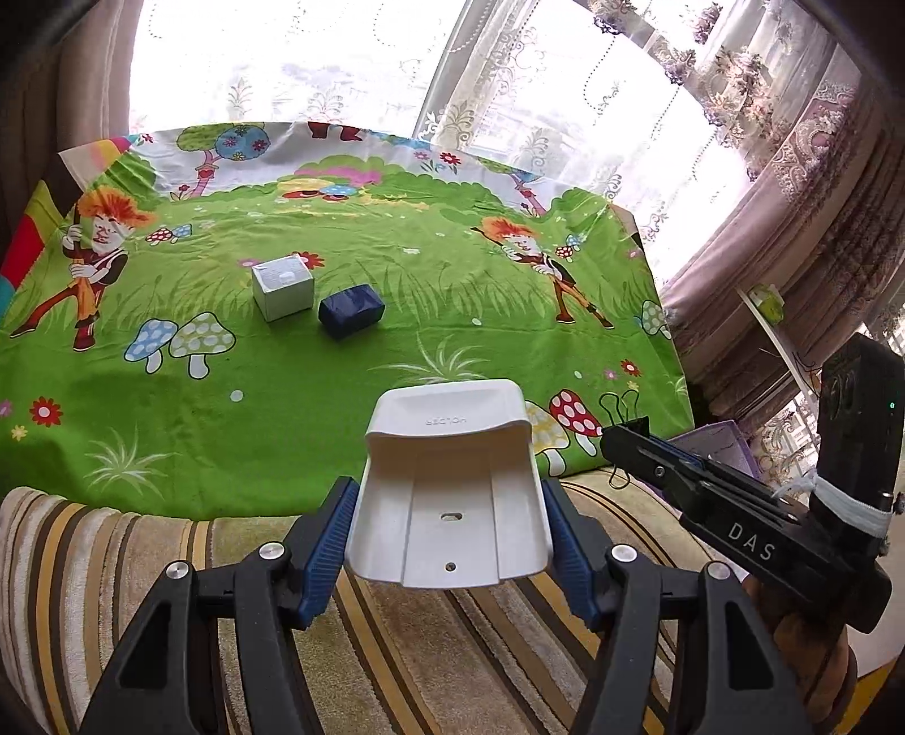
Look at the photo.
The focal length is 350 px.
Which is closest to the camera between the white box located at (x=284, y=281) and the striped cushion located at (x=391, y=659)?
The striped cushion.

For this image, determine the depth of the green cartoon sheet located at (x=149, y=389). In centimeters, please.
Approximately 18.6 centimeters.

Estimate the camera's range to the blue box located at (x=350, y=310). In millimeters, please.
Approximately 265 millimeters.

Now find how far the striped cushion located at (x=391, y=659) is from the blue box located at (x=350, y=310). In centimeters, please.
Approximately 23.9 centimeters.

